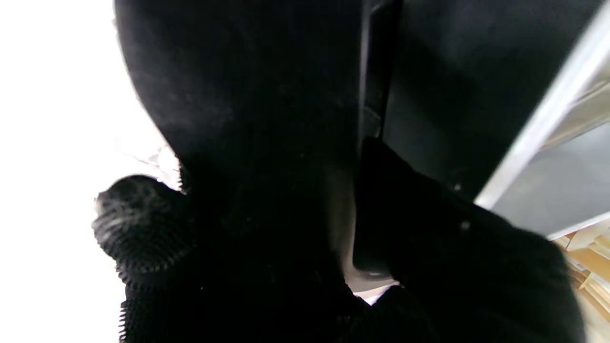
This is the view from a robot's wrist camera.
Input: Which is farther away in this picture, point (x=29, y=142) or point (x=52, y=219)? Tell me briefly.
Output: Depth comparison of point (x=29, y=142) and point (x=52, y=219): the farther is point (x=52, y=219).
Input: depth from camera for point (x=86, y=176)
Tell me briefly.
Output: In this image, the depth of point (x=86, y=176) is roughly 110 mm.
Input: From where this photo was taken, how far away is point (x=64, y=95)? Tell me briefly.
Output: In this image, the depth of point (x=64, y=95) is roughly 86 mm.
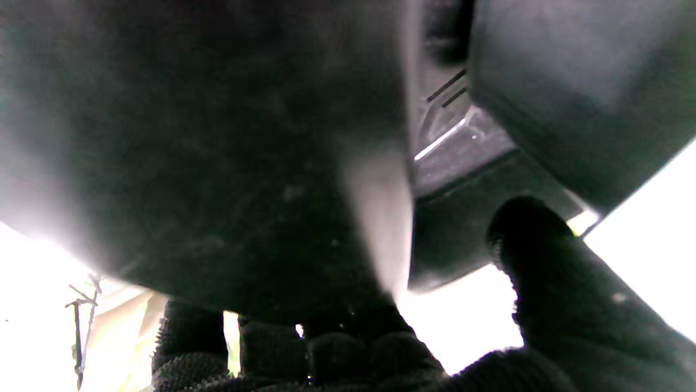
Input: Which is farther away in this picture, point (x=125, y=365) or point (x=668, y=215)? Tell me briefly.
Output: Depth comparison of point (x=125, y=365) and point (x=668, y=215): the farther is point (x=125, y=365).
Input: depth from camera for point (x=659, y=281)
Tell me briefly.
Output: In this image, the depth of point (x=659, y=281) is roughly 410 mm.
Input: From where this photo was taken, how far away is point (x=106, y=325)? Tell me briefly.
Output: In this image, the depth of point (x=106, y=325) is roughly 593 mm.
